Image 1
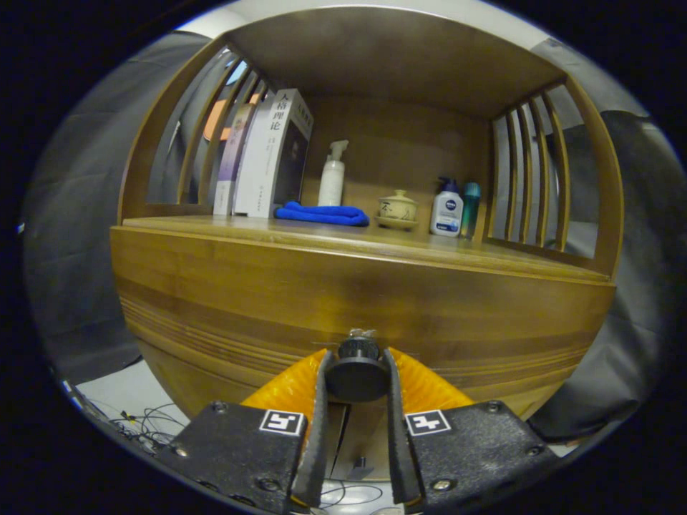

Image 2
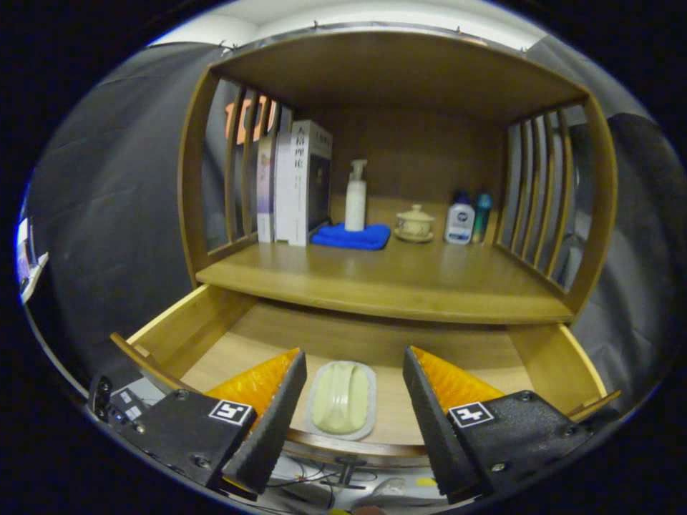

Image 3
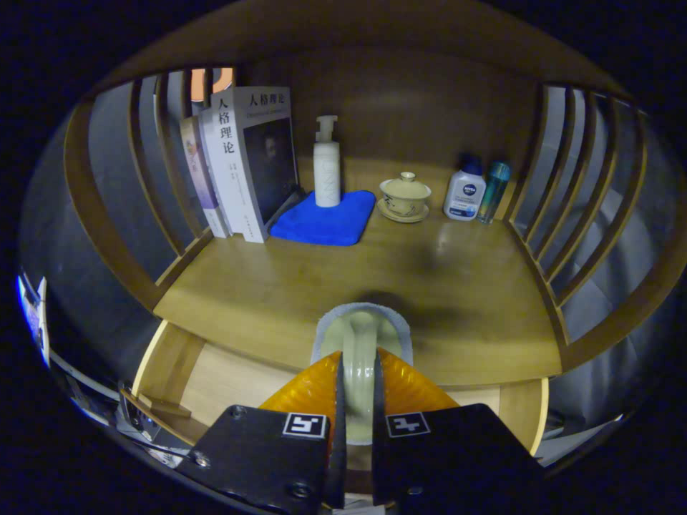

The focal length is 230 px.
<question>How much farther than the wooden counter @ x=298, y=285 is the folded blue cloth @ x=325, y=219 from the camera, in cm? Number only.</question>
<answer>8</answer>
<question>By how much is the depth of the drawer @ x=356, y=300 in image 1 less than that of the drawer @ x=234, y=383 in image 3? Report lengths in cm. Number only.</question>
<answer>13</answer>
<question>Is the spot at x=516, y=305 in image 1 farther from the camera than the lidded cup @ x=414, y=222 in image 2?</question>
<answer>No.</answer>
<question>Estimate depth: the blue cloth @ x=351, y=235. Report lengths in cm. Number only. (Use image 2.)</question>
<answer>42</answer>
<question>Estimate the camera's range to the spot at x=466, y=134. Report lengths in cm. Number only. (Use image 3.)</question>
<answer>29</answer>
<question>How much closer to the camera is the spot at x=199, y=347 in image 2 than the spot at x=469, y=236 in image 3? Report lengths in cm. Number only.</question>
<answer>9</answer>
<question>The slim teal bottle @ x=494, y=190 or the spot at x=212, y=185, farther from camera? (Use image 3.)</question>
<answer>slim teal bottle @ x=494, y=190</answer>
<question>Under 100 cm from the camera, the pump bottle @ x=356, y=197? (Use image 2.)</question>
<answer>Yes.</answer>
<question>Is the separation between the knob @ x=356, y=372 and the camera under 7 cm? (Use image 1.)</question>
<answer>No.</answer>
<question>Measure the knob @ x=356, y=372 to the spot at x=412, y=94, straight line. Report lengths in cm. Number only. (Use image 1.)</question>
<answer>57</answer>
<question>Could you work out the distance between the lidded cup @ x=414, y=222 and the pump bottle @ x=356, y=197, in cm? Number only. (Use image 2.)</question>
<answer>14</answer>
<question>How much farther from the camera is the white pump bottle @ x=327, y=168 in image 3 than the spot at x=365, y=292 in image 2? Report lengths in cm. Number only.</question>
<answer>10</answer>
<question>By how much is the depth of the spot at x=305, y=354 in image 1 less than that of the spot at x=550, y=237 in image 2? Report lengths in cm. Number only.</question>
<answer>12</answer>
